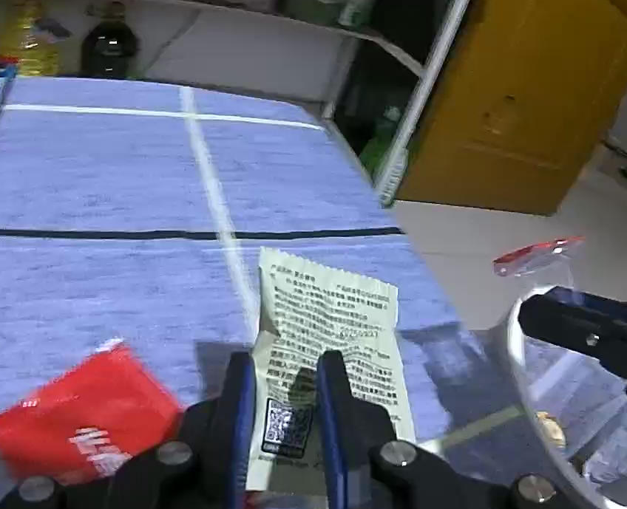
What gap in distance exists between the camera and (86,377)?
0.17 meters

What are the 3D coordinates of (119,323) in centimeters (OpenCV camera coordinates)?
(-9.1, 3.3, 19.9)

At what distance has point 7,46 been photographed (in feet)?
2.71

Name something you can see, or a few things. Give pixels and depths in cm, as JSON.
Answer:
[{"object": "red packet", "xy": [83, 431], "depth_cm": 15.3}, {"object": "blue worktop", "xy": [32, 183], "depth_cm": 24.5}, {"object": "pale printed packet", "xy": [331, 331], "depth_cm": 14.3}]

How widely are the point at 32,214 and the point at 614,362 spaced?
0.29 m

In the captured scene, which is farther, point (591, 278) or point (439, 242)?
point (591, 278)

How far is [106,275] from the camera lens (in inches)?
8.54

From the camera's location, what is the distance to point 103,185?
10.50 inches

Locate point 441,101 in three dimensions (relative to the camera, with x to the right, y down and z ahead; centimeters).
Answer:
(32.8, -38.6, 107.8)

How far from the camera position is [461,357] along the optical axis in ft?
0.84

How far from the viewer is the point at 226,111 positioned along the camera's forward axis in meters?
0.39

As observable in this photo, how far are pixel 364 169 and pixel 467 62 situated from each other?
1.295 feet

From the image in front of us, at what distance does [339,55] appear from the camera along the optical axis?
1295mm

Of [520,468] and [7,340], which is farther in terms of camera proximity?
[520,468]

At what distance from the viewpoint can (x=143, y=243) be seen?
0.797ft

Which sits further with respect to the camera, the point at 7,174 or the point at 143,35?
the point at 143,35

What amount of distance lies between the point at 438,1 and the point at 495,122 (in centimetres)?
37.7
